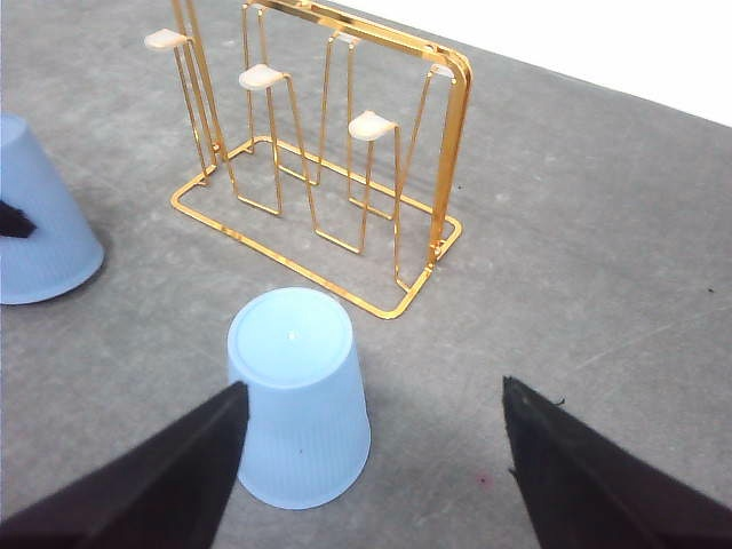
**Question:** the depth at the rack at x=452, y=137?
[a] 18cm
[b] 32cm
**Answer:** [b] 32cm

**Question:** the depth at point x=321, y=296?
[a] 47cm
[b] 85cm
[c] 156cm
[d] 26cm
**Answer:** [d] 26cm

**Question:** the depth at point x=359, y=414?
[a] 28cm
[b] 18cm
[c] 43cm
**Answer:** [a] 28cm

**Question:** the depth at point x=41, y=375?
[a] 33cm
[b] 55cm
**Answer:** [a] 33cm

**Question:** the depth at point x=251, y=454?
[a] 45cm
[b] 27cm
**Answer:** [b] 27cm

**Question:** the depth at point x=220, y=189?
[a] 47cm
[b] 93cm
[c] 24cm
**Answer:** [a] 47cm

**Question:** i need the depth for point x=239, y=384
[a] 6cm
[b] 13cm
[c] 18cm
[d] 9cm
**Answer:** [b] 13cm

